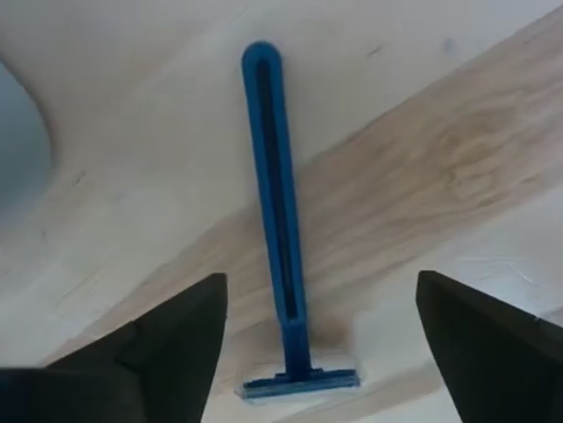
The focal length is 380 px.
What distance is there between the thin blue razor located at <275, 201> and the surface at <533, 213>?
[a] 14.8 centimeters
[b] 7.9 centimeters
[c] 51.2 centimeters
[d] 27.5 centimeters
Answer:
b
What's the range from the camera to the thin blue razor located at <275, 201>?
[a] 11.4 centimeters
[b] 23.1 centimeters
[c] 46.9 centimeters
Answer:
a
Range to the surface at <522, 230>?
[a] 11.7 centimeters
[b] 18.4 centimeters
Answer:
a
